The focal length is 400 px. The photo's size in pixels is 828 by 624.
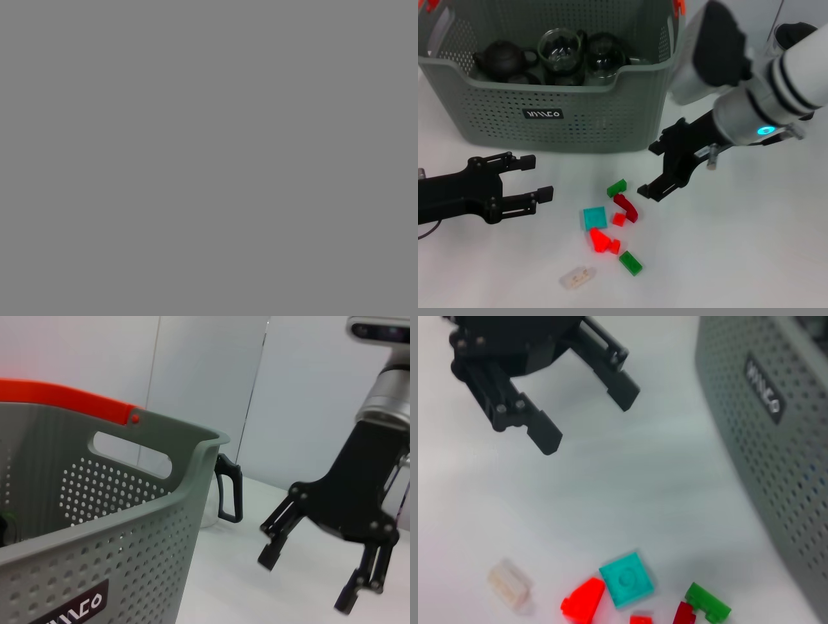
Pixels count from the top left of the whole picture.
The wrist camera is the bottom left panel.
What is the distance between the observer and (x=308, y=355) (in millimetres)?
878

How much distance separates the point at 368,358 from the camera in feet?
2.736

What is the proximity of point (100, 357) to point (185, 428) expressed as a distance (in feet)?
0.709

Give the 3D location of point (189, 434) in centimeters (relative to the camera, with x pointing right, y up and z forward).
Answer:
(-1.5, 3.4, 37.8)

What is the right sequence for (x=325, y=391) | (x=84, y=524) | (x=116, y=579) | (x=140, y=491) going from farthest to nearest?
(x=325, y=391) > (x=140, y=491) > (x=116, y=579) > (x=84, y=524)

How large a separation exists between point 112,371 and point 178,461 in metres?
0.231

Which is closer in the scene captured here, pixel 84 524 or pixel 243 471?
pixel 84 524

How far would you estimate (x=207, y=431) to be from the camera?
366 mm

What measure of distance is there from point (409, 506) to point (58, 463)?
731mm

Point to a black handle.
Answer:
(228, 490)

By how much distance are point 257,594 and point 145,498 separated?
17.7 centimetres

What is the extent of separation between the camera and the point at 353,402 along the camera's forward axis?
86.0cm

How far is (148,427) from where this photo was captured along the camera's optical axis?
404 mm

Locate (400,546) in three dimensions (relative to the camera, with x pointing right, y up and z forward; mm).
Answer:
(351, -138, 723)

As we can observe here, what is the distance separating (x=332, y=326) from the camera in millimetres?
848

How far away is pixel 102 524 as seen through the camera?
215 millimetres

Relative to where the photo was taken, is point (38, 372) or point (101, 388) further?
point (101, 388)

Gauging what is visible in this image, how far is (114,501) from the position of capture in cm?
43.4
